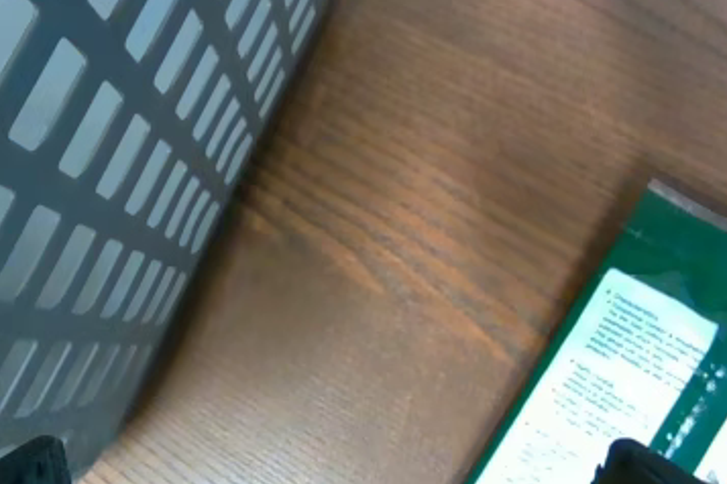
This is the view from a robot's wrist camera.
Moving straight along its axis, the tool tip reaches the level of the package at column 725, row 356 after 159 mm.
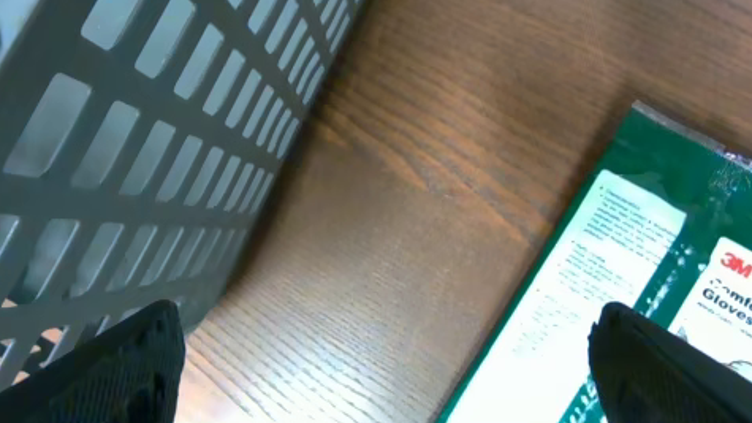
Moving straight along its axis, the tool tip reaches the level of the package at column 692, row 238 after 159 mm.
